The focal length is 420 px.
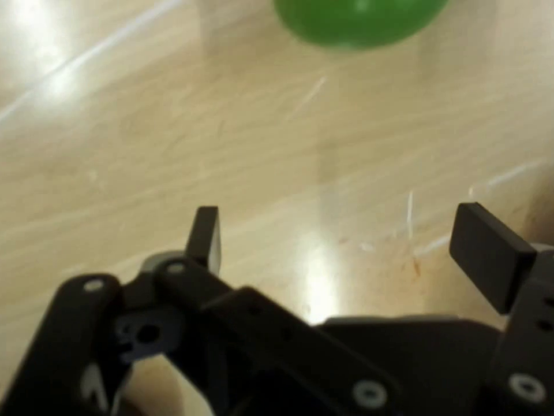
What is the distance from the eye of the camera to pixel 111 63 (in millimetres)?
201

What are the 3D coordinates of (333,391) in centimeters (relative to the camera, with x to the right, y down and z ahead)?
(0.9, 2.9, 6.7)

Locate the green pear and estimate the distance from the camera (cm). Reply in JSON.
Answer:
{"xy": [358, 20], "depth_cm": 13.8}

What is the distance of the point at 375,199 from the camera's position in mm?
217

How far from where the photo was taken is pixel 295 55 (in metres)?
0.19

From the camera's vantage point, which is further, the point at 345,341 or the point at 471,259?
the point at 471,259

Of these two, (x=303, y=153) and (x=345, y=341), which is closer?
(x=345, y=341)

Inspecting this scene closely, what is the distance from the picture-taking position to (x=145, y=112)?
209mm

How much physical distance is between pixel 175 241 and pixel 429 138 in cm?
14.4

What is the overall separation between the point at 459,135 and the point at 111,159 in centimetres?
17.4

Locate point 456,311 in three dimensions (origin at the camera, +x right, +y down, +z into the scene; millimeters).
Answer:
(102, 59, 241)

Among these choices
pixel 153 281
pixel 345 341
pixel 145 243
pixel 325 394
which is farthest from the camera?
pixel 145 243

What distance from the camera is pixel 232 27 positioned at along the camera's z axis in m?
0.19

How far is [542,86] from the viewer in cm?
19.0

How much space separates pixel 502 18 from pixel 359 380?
17.6 centimetres

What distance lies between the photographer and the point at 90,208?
23.2 centimetres

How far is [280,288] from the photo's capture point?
244 millimetres
